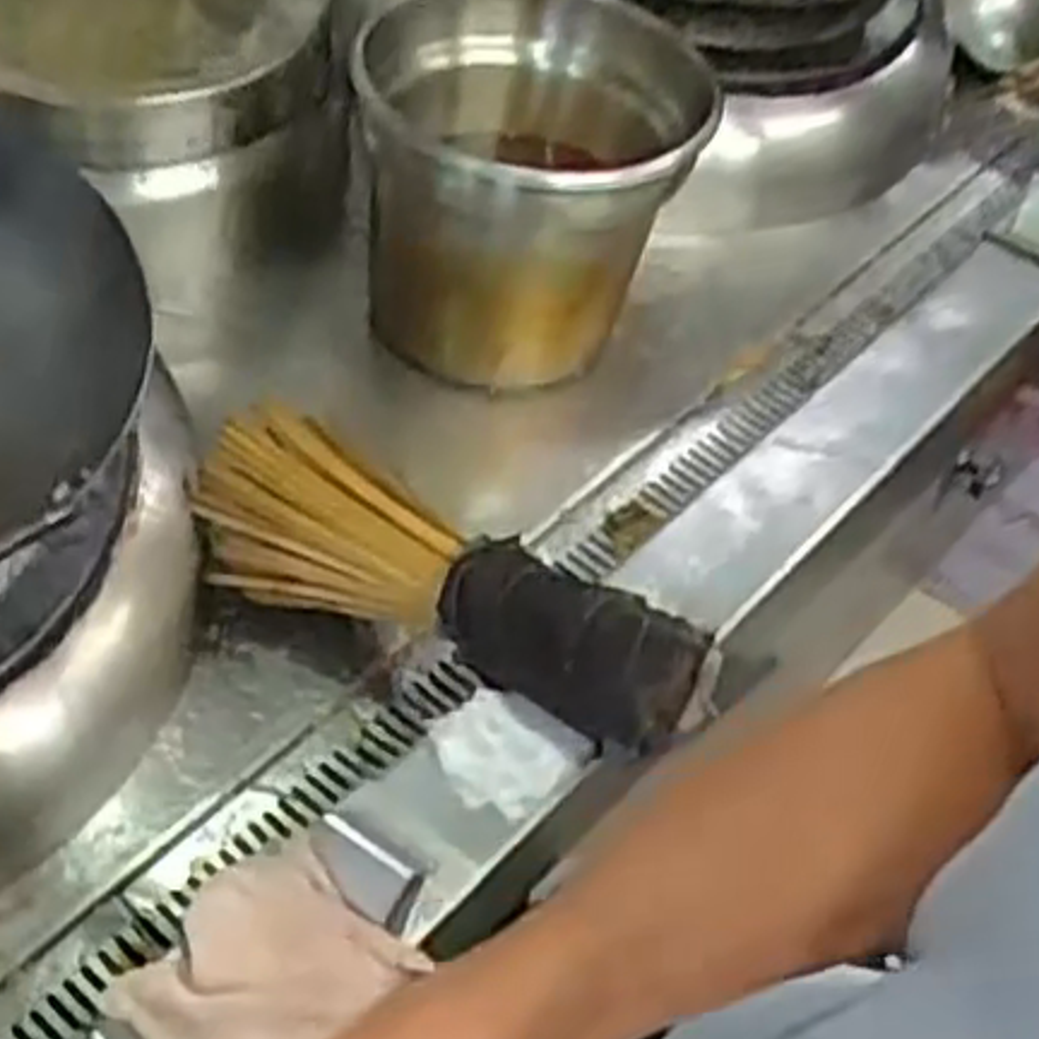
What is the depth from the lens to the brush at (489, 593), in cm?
83.3
